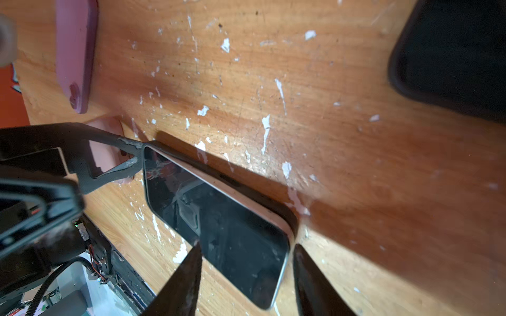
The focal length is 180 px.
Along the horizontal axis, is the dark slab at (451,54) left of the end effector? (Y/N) N
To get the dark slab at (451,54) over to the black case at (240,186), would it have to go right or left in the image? left
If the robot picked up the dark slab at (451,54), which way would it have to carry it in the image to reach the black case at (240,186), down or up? down
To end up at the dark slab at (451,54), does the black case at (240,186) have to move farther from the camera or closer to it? closer
